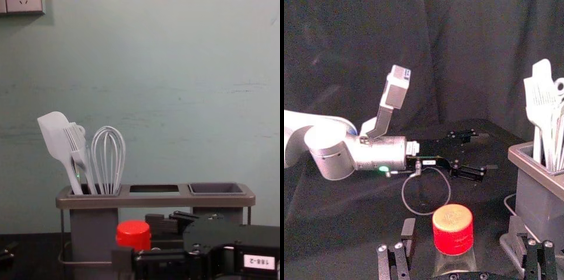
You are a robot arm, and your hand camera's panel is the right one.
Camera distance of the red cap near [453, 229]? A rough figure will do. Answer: 15 cm
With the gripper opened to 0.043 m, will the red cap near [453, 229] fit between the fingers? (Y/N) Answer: Y
